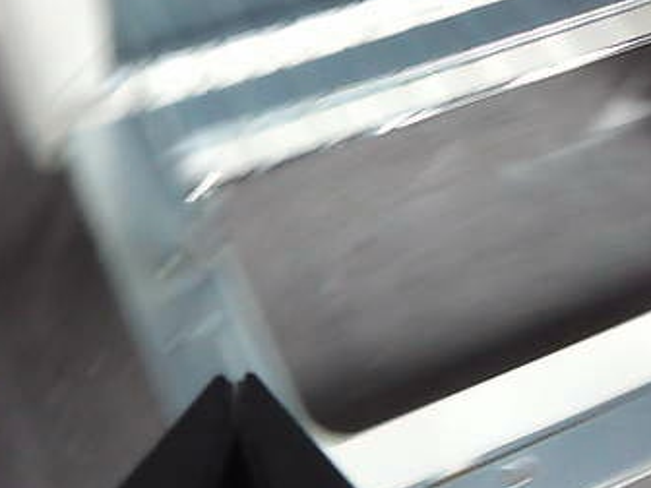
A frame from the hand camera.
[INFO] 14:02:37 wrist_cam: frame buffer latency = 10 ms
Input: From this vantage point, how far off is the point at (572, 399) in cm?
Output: 27.6 cm, roughly.
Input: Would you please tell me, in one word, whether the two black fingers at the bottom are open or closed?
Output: Closed
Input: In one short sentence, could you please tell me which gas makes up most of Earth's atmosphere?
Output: Nitrogen makes up most of Earth's atmosphere.
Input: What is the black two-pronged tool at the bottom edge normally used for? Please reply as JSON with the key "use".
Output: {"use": "grasping and holding objects"}
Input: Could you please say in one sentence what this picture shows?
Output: It is a blurry close-up of a pale, bluish-white framed object with a grey area inside it, and two black gripper tips at the bottom edge.
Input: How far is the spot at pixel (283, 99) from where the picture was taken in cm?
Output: The spot at pixel (283, 99) sits about 30.8 cm away.
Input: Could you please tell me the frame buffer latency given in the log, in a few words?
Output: 10 ms
